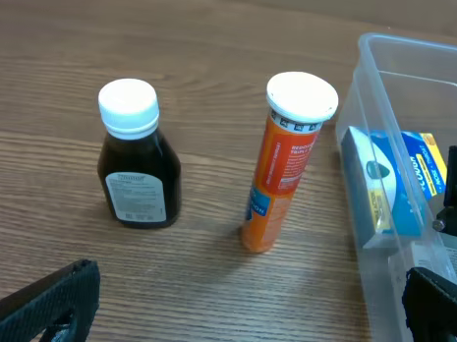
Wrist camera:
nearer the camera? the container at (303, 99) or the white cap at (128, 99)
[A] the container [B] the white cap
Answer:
[A] the container
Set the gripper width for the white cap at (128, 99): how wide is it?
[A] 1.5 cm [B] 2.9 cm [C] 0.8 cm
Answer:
[B] 2.9 cm
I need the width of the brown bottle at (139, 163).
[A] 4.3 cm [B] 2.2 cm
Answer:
[A] 4.3 cm
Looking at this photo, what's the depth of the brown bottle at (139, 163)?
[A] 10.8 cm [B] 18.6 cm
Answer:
[B] 18.6 cm
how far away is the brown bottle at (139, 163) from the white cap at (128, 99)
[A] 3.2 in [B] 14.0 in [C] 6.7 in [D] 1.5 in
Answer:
[D] 1.5 in
